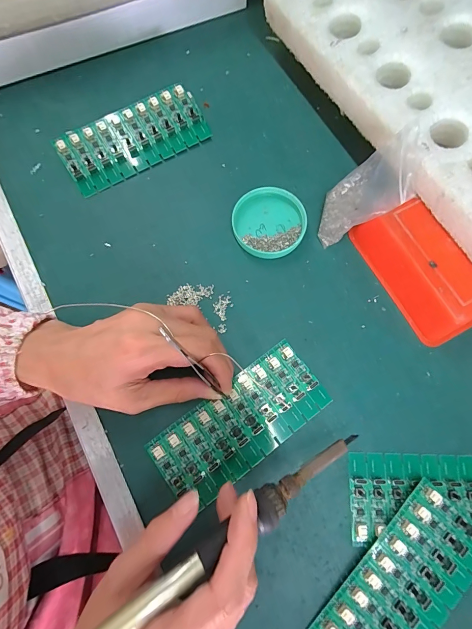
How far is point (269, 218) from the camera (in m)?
0.289
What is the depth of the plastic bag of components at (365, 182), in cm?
26.1
